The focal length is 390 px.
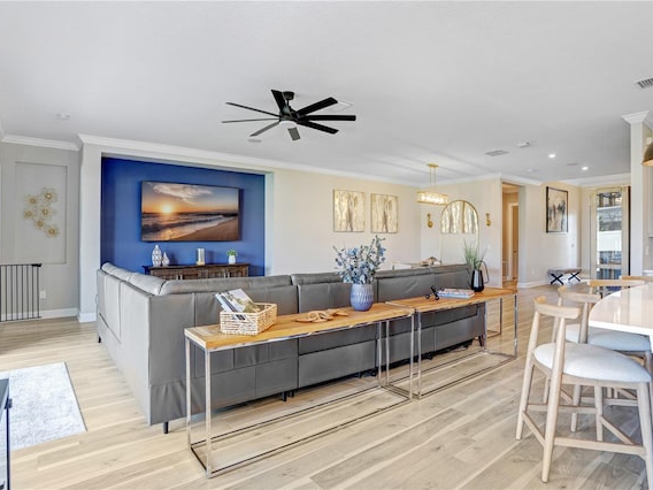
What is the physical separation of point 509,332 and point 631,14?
3.61 meters

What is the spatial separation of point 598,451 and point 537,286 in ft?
28.5

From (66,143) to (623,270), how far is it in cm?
1141

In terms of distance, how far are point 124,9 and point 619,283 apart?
439 cm

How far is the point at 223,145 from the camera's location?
6146mm

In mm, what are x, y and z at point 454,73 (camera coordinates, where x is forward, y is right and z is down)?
(3531, 1143, -1536)

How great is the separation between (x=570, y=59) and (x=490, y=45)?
0.79m

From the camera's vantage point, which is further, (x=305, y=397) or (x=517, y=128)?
(x=517, y=128)

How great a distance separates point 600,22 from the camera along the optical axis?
2.75m

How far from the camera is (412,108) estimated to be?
14.7 feet

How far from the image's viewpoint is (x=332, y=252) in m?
8.44

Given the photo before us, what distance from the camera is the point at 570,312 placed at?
198 centimetres

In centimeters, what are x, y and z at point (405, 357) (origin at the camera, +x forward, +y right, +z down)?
(358, 71, 102)

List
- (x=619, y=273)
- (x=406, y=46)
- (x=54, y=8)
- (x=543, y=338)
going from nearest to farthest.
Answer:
(x=54, y=8) → (x=406, y=46) → (x=543, y=338) → (x=619, y=273)

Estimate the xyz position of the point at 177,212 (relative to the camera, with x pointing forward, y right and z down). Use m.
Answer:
(6.64, -2.55, -0.56)

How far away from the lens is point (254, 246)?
302 inches

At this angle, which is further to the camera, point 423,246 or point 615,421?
point 423,246

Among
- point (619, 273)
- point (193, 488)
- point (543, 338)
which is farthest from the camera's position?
point (619, 273)

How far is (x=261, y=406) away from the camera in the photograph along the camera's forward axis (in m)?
2.79

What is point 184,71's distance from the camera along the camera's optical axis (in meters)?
3.47

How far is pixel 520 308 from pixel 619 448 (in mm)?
5197

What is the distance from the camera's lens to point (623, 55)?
127 inches
